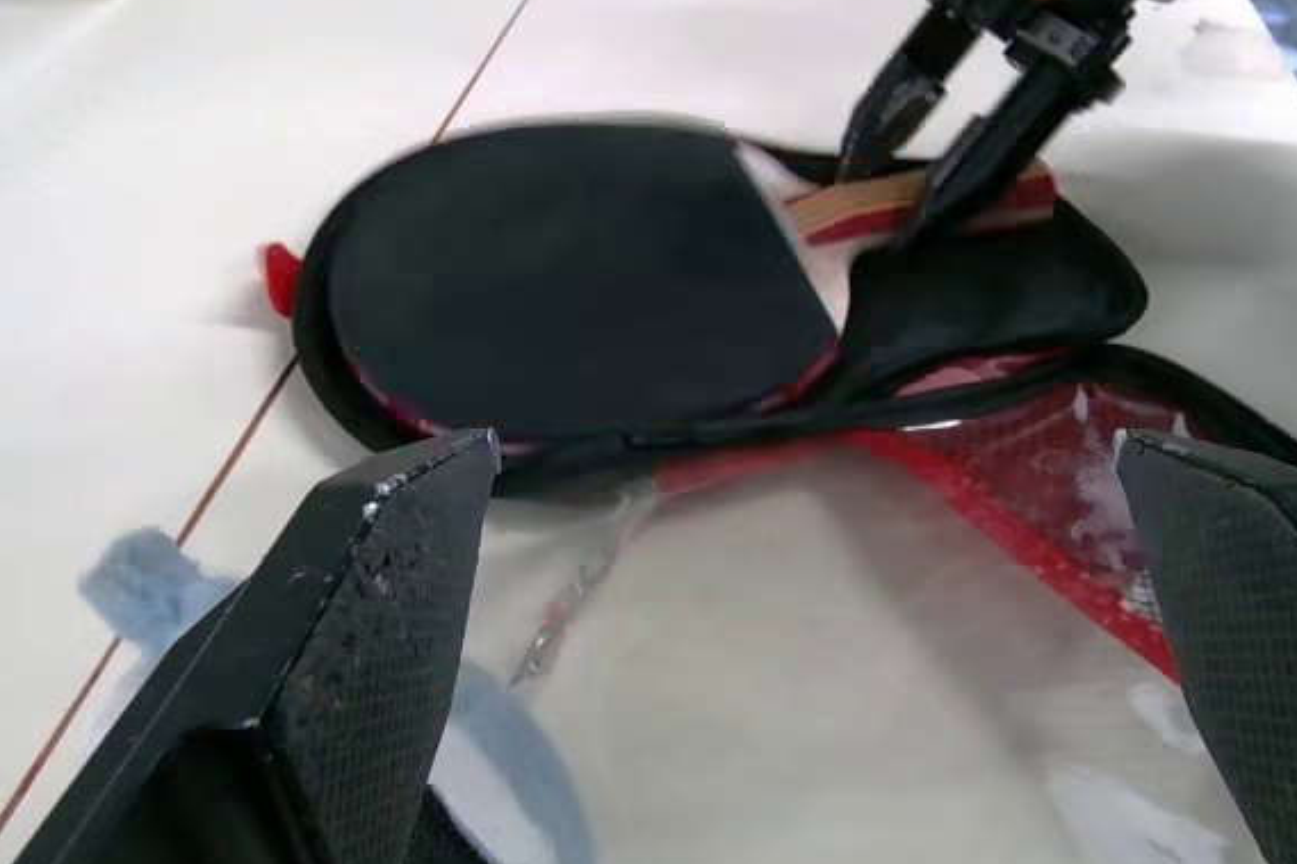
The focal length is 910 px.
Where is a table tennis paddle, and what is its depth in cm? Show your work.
Position in the image: (545, 281)
Endpoints: (297, 284), (846, 284)
Size in the image = 846 - 297 = 549 px
Real size ≈ 17.8 cm
Depth = focal length · real size / size in the image = 910 · 17.8 / 549 = 29.5 cm
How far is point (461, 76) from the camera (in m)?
0.39
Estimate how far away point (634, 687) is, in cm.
21.4
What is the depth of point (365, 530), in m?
0.07
